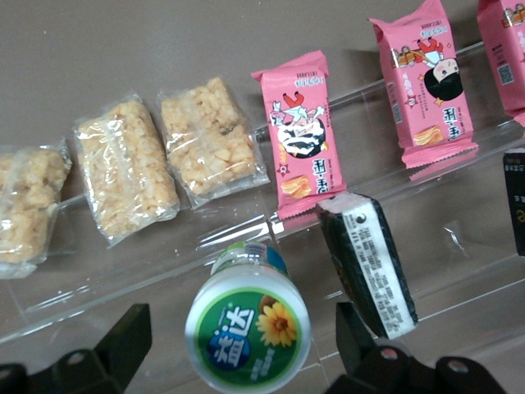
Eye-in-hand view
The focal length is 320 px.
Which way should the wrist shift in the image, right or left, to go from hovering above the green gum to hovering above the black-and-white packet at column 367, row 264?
right

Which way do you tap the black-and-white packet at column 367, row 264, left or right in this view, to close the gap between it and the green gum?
left

